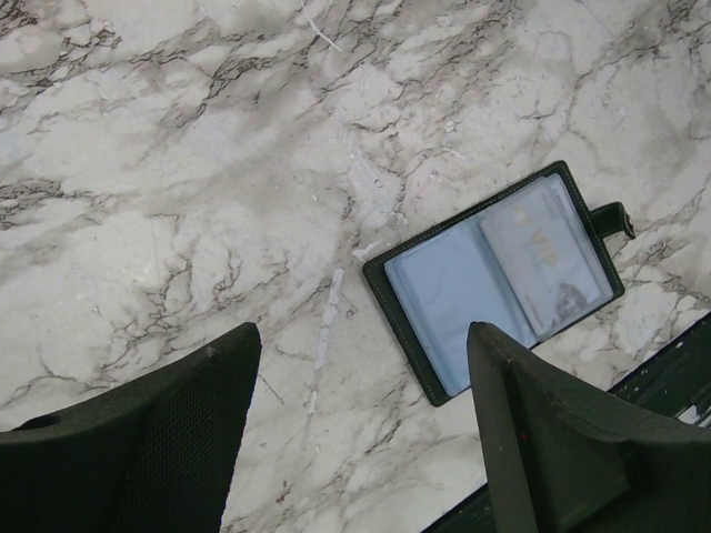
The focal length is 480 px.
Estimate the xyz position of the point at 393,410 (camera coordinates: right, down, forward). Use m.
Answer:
(0.025, 0.091, 0.304)

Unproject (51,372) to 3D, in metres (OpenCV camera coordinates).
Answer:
(-0.167, 0.059, 0.274)

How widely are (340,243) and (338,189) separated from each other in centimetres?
3.3

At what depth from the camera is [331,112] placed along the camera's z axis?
0.30 meters

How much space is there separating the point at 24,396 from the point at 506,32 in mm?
363

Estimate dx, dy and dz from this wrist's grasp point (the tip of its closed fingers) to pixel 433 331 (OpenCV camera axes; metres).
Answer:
(0.047, 0.020, 0.149)

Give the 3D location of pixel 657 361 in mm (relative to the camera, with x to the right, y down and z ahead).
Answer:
(220, 69, 334)

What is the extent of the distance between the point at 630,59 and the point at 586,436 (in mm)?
355

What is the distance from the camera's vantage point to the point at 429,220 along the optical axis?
0.31 metres

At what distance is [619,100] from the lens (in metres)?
0.33

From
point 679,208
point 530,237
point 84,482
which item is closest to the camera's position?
point 84,482

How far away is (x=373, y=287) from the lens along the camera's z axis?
295 mm

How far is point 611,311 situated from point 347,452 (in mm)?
206

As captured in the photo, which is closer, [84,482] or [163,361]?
[84,482]

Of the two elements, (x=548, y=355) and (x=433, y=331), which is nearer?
(x=433, y=331)

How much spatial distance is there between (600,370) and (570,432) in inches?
11.75

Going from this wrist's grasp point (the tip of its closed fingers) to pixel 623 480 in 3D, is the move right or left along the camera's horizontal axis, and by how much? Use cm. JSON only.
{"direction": "right", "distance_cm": 2.8}

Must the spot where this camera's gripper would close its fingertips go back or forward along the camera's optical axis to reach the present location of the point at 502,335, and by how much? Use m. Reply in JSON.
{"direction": "back", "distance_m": 0.023}

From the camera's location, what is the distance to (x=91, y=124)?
27.7 centimetres

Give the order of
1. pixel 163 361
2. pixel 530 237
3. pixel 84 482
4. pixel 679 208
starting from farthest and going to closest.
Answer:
pixel 679 208
pixel 530 237
pixel 163 361
pixel 84 482

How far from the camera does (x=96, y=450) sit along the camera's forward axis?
0.216 feet

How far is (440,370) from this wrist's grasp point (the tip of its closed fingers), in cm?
16.6

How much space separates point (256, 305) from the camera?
0.29 m

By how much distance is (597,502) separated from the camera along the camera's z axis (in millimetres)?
60

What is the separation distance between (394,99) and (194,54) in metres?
0.12

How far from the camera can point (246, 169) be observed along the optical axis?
0.949 feet
